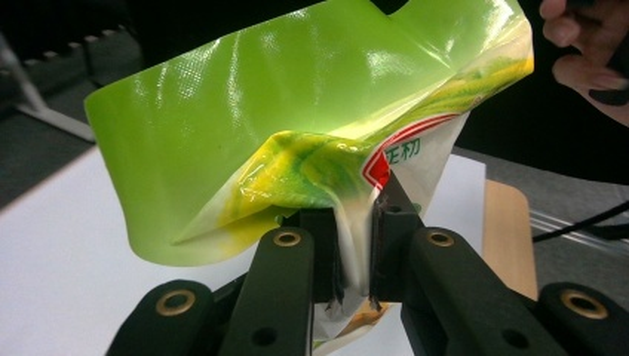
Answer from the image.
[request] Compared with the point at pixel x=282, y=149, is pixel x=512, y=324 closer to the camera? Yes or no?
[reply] Yes
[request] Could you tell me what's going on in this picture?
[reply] A black two-fingered gripper is pinching a crumpled, shiny green plastic package above a white table, with part of a person's hand visible at the upper right.
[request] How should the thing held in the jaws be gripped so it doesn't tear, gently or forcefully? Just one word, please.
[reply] Gently
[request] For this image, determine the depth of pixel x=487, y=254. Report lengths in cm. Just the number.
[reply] 38.0
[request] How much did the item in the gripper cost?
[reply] I can't tell its price from the photo.
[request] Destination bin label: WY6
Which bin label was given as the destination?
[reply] Bin WY6
